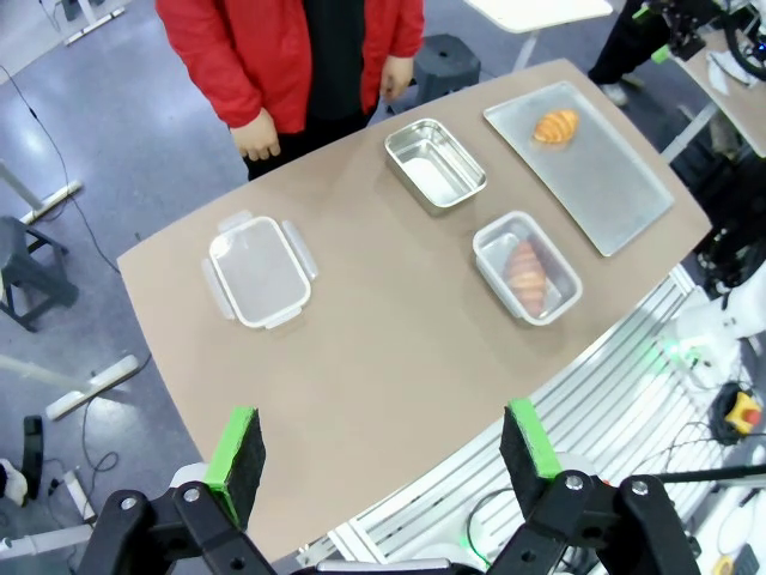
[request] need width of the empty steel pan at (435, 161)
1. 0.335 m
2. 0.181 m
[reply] 2
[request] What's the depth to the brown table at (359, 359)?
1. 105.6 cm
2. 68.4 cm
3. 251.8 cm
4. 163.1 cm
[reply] 2
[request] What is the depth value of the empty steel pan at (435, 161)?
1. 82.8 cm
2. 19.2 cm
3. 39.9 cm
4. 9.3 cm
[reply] 1
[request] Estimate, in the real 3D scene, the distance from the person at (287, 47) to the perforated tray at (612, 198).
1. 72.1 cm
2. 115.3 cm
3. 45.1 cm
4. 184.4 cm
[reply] 1
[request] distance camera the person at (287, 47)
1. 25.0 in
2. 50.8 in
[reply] 1
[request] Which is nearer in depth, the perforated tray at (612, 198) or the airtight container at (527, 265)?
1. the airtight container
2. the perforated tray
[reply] 1
